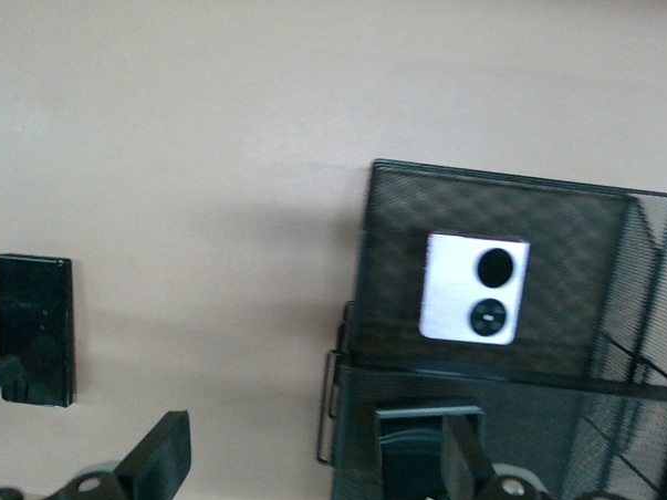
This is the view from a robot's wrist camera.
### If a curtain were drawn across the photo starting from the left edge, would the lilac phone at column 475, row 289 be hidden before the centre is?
No

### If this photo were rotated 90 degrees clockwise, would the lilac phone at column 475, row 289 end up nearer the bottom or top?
Bottom

